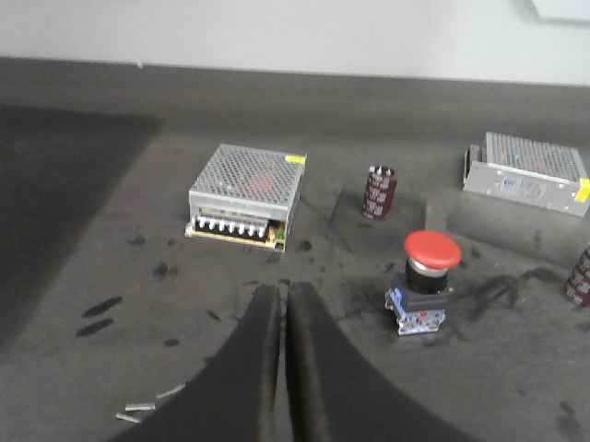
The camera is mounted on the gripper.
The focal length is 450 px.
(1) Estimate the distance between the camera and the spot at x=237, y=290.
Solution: Roughly 14.8 inches from the viewpoint.
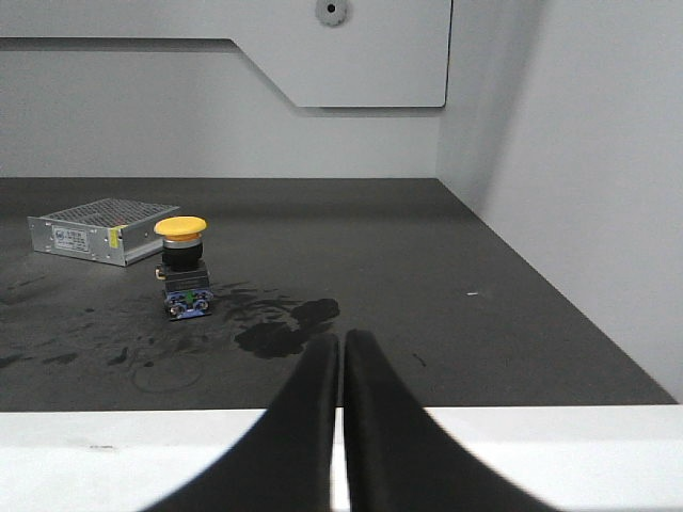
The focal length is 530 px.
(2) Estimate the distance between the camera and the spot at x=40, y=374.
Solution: Roughly 13.5 inches from the viewpoint.
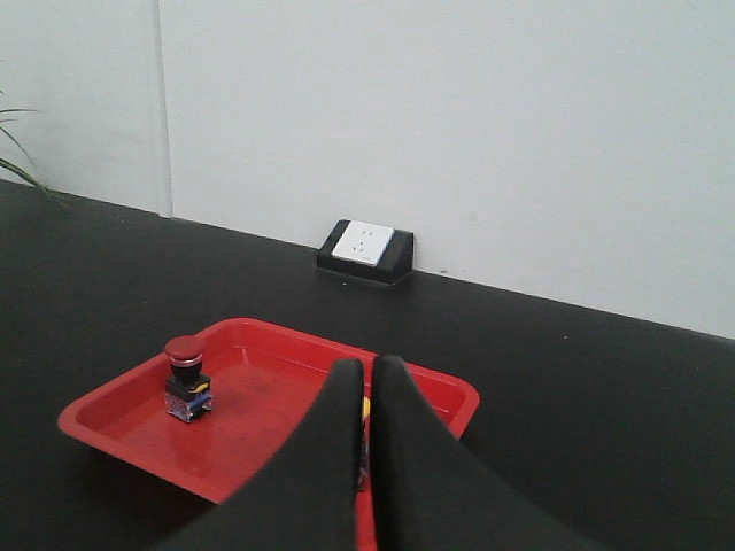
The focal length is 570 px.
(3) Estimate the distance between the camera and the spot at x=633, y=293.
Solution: Roughly 33.3 inches from the viewpoint.
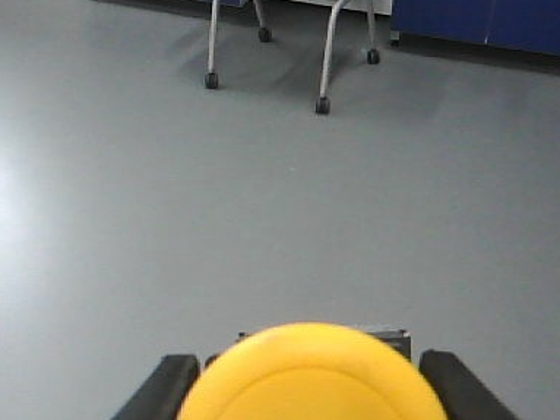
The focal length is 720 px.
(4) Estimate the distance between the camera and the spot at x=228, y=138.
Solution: Roughly 92.8 inches from the viewpoint.
